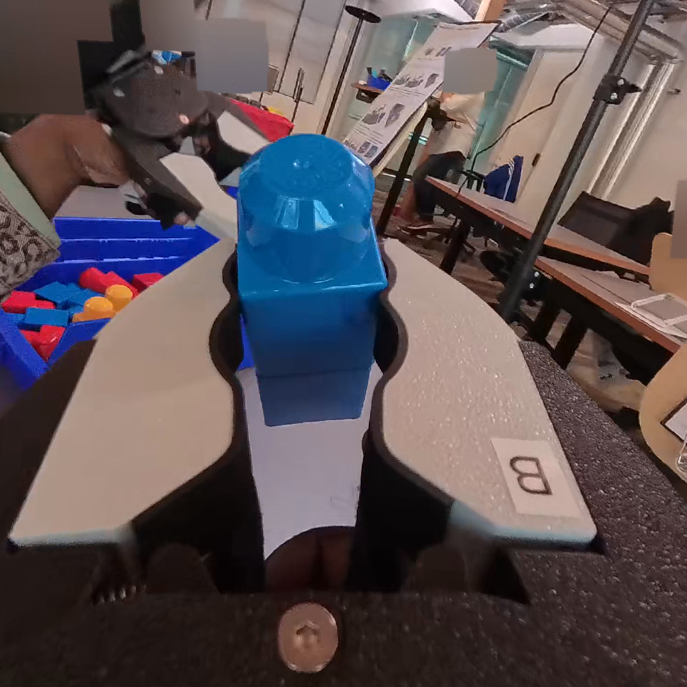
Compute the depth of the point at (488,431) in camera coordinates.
around 8.0 cm
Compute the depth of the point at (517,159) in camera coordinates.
around 439.5 cm
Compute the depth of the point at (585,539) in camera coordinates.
around 6.8 cm
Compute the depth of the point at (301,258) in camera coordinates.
around 10.1 cm
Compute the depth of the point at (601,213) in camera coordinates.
around 316.4 cm
